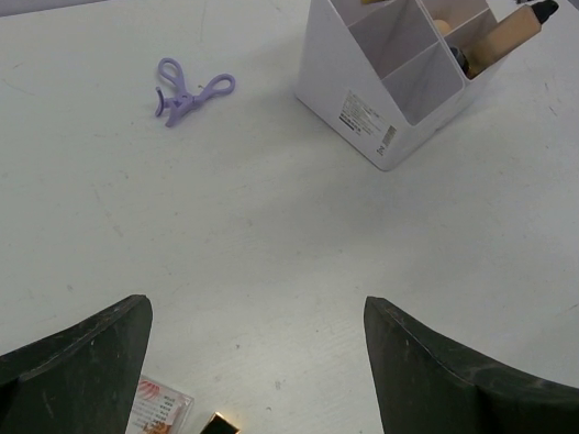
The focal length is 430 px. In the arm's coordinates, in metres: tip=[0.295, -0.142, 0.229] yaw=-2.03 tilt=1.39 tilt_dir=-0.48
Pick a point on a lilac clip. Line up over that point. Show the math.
Lilac clip: at (191, 92)
Where the gripper would land: (227, 410)
Offset right in the picture ≈ -0.059 m
Offset up in the picture ≈ 0.329 m
Picture right, in the arm's axes = (cos(yaw), sin(yaw)) = (cos(-2.03), sin(-2.03)) = (-0.443, -0.896)
Picture up, in the arm's axes = (-sin(yaw), cos(yaw)) = (0.896, -0.443)
Move = offset right * picture right + offset up * picture up = -0.059 * (-0.443, -0.896) + 0.329 * (0.896, -0.443) = (0.321, -0.093) m
New position = tip + move = (0.295, -0.142) + (0.321, -0.093) = (0.616, -0.235) m
Length of the move = sqrt(0.321^2 + (-0.093)^2) = 0.334 m
Lined up already (within 0.02 m)? 0.334 >= 0.02, so no
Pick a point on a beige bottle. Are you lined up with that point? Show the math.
Beige bottle: at (503, 32)
Where the gripper would land: (227, 410)
Offset right in the picture ≈ 0.251 m
Offset up in the picture ≈ 0.350 m
Picture right, in the arm's axes = (cos(yaw), sin(yaw)) = (cos(-2.03), sin(-2.03)) = (-0.443, -0.896)
Picture up, in the arm's axes = (-sin(yaw), cos(yaw)) = (0.896, -0.443)
Move = offset right * picture right + offset up * picture up = 0.251 * (-0.443, -0.896) + 0.350 * (0.896, -0.443) = (0.202, -0.380) m
New position = tip + move = (0.295, -0.142) + (0.202, -0.380) = (0.497, -0.522) m
Length of the move = sqrt(0.202^2 + (-0.380)^2) = 0.430 m
Lined up (within 0.02 m)? 0.430 >= 0.02, so no
